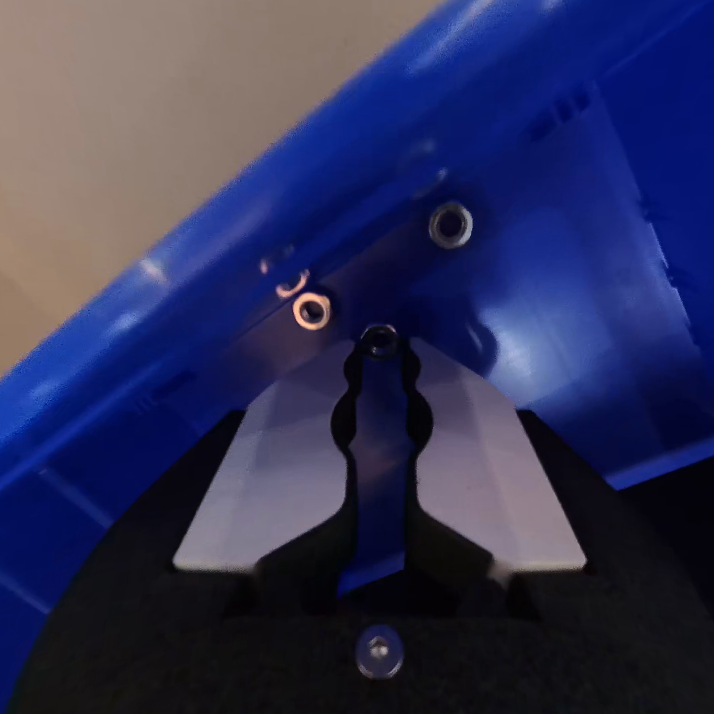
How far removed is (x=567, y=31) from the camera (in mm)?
46

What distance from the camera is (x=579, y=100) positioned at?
10.9 centimetres

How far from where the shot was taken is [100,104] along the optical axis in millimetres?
135

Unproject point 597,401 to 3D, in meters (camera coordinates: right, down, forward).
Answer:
(0.090, 0.017, 0.140)

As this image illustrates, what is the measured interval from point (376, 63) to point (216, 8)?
0.373ft

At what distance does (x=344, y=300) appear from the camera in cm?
14.4

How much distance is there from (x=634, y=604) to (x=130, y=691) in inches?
2.61

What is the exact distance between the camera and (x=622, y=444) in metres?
0.145

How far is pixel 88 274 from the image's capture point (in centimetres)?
16.1

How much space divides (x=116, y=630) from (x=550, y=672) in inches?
2.24

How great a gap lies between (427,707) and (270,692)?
1.8 cm

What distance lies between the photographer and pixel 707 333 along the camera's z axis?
0.116 meters

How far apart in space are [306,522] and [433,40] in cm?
6.7

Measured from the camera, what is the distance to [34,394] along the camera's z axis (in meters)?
0.057

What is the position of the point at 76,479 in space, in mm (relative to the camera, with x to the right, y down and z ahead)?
(-87, 40, 132)

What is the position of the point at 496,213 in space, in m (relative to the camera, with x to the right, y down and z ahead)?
(0.044, -0.044, 0.124)

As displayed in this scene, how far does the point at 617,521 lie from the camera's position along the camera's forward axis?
0.212 ft
